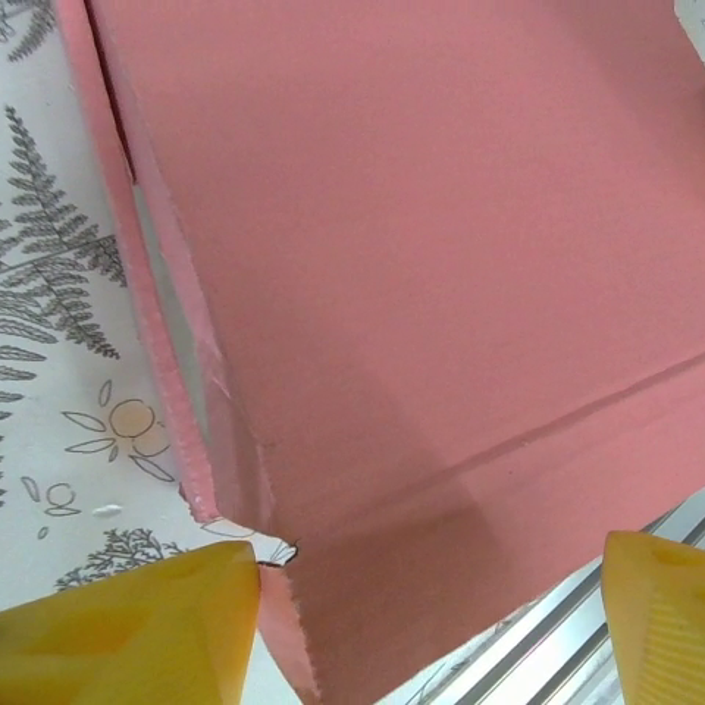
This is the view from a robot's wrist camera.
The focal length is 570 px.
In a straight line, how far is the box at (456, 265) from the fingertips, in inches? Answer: Approx. 2.6 in
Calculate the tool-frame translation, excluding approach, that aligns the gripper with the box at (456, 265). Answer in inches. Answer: 0.3 in right / 1.3 in up
